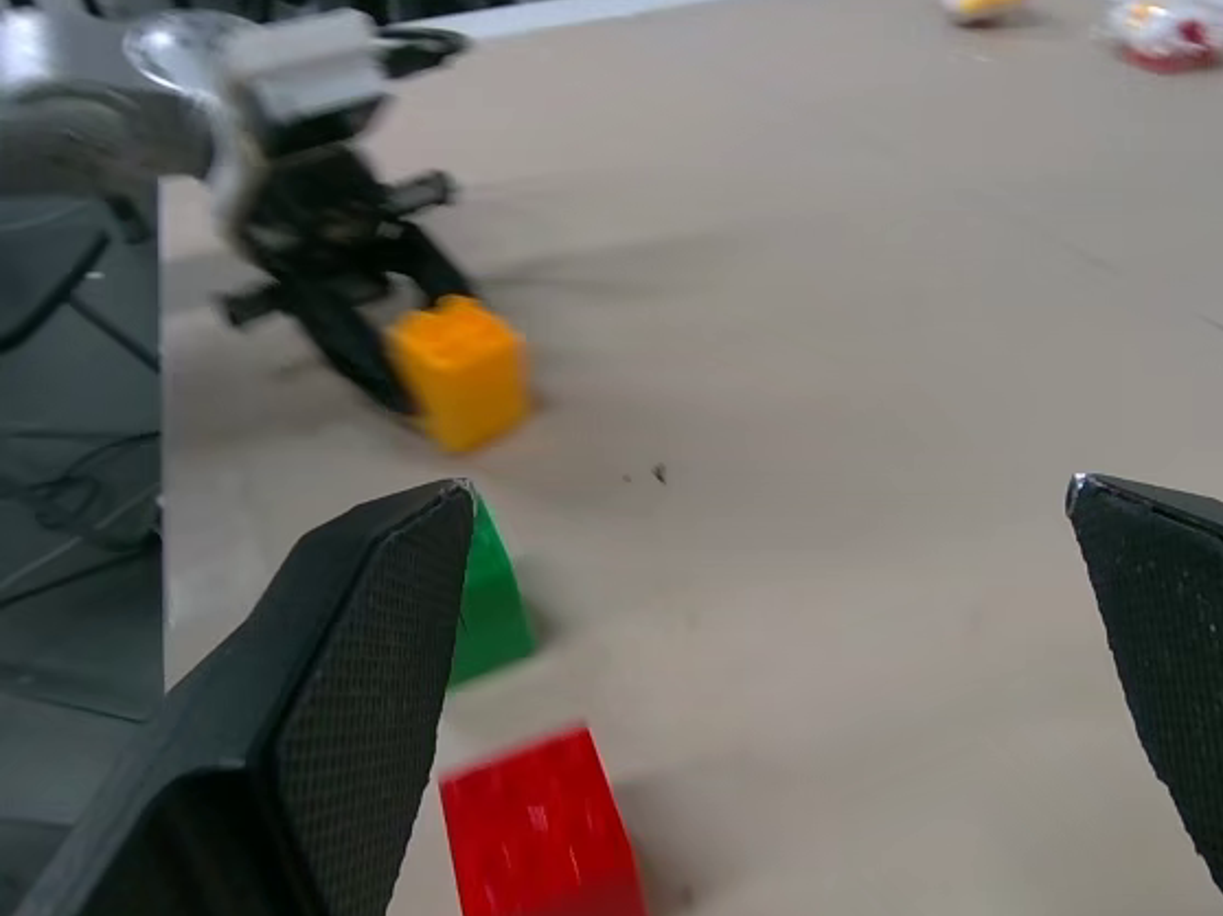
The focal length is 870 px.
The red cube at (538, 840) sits 15.4 cm from the camera.
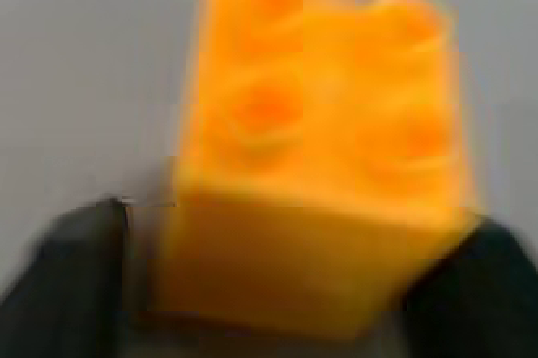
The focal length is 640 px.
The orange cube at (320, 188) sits 7.5 cm from the camera.
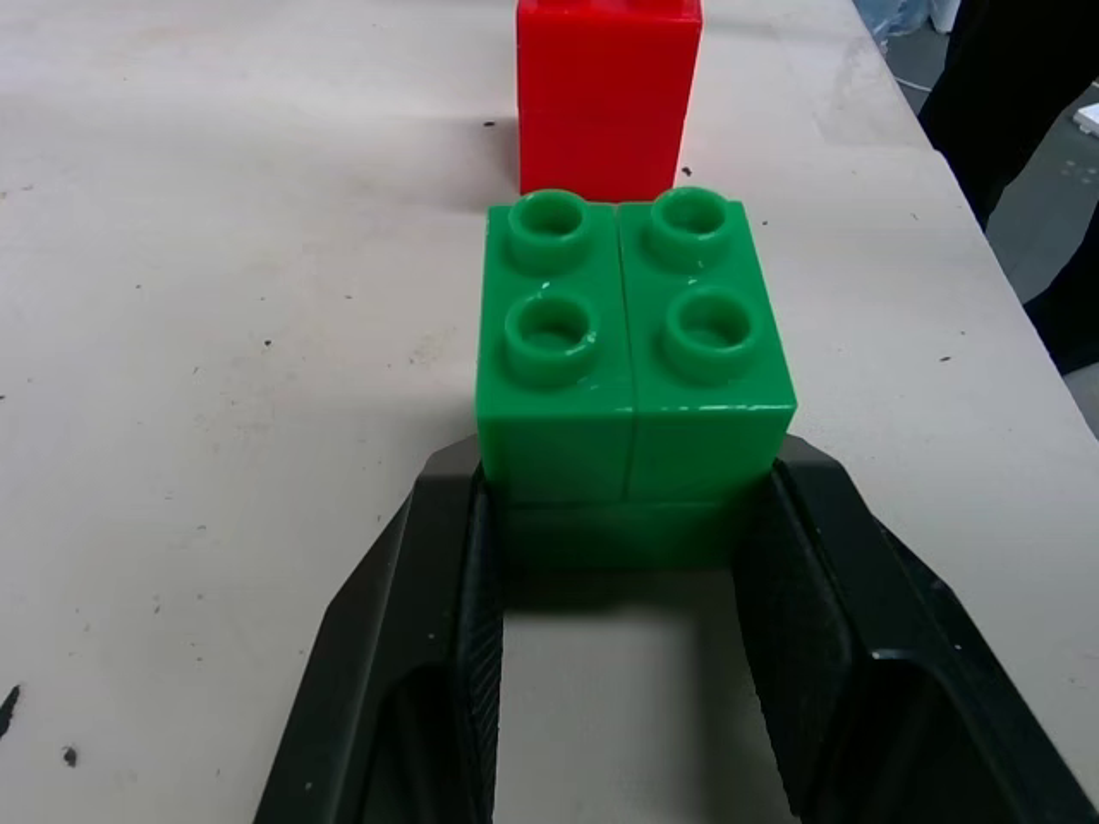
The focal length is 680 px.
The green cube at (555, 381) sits 7.2 cm from the camera.
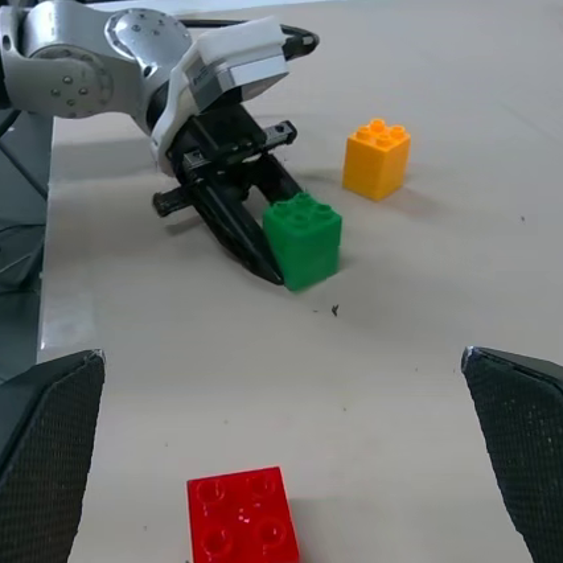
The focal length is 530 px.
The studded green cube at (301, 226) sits 26.6 cm from the camera.
